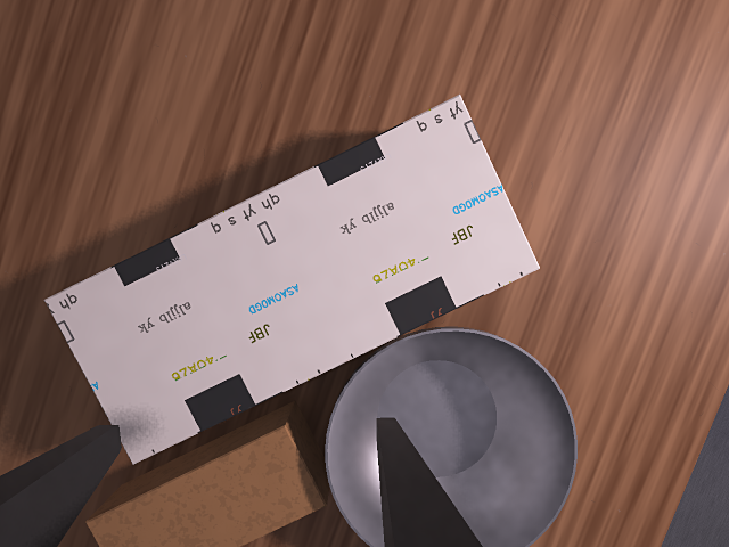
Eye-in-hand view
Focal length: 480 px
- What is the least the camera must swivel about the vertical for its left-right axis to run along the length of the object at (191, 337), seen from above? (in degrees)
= 26
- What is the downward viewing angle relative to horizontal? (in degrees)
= 86
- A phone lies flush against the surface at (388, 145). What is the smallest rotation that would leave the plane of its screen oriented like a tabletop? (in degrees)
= 0
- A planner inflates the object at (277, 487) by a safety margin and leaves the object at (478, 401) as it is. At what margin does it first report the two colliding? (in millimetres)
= 10
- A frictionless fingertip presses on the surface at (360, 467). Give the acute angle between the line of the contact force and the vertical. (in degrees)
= 51
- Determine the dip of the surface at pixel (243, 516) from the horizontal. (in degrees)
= 0
